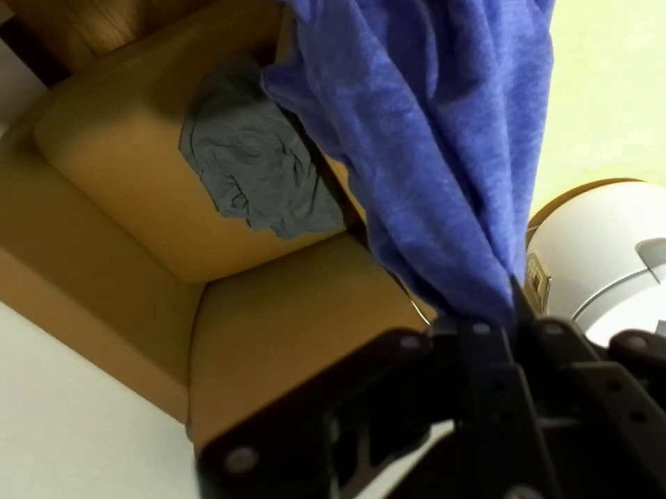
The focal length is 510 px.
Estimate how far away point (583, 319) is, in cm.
64.1
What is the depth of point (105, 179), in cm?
105.2
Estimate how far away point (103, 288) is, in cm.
103.6
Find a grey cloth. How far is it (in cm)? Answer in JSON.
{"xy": [242, 146], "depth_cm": 93.4}
